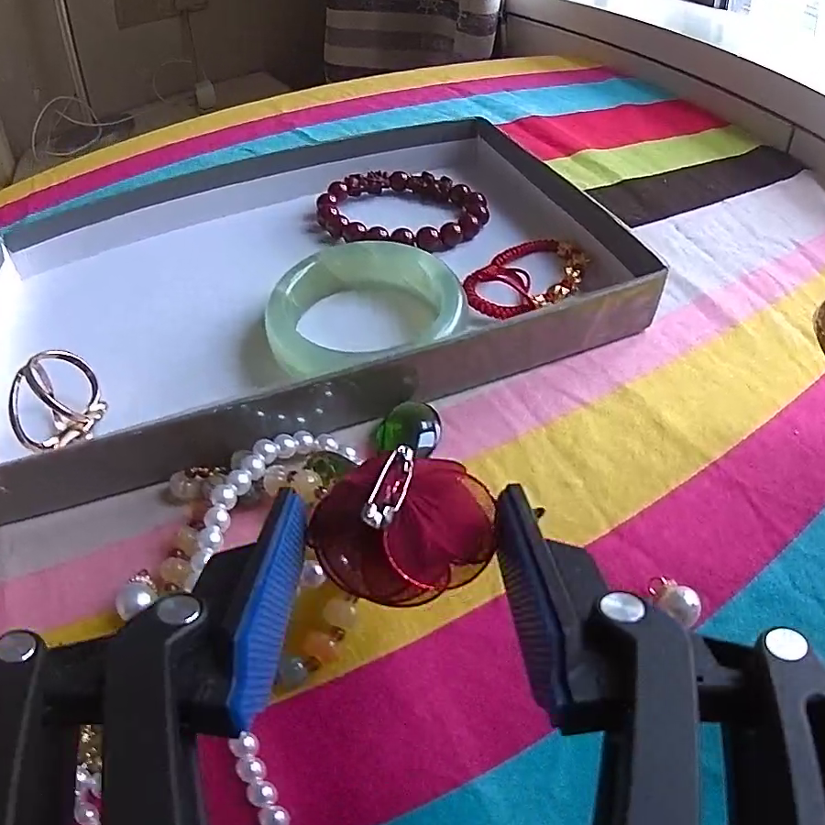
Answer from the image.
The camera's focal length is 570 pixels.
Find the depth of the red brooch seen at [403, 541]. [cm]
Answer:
About 11.0 centimeters
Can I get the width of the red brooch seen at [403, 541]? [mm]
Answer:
About 40 millimeters
